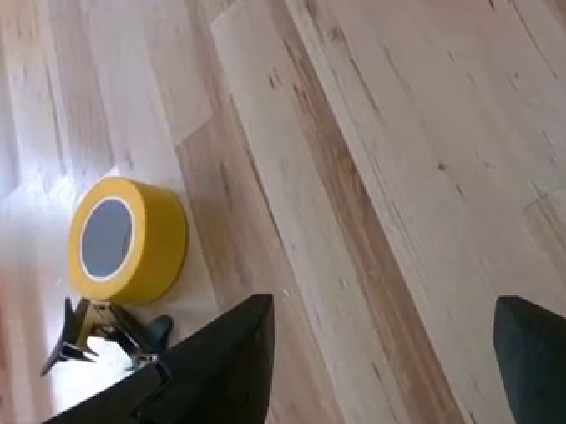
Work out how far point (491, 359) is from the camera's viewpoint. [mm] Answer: 170
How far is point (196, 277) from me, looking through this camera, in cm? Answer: 26.2
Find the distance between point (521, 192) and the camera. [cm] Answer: 17.4
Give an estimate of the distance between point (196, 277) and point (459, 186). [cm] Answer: 13.4
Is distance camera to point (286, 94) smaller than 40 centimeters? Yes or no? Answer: yes
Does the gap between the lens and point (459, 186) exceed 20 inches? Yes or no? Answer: no
